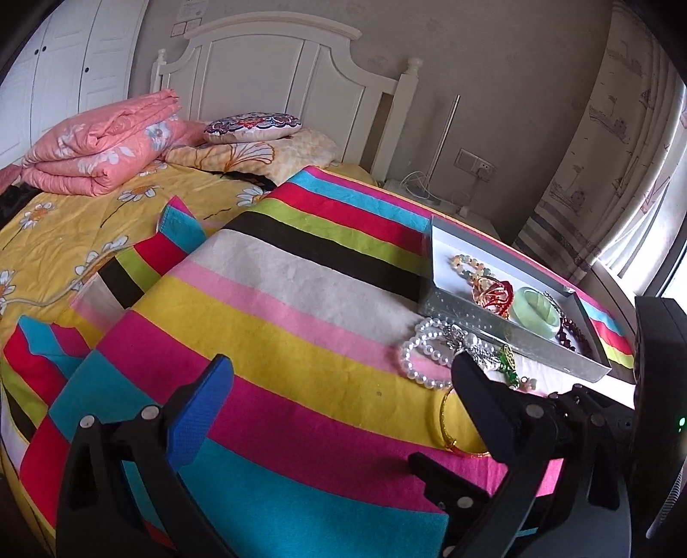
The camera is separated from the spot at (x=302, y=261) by 24 centimetres.
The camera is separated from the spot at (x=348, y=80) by 86 centimetres.
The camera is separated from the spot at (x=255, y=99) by 98 centimetres.
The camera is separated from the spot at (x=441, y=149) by 90 centimetres.
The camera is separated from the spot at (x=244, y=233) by 25 centimetres.
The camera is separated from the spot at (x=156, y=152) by 69 centimetres.
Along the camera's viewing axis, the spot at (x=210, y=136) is 76 centimetres out.
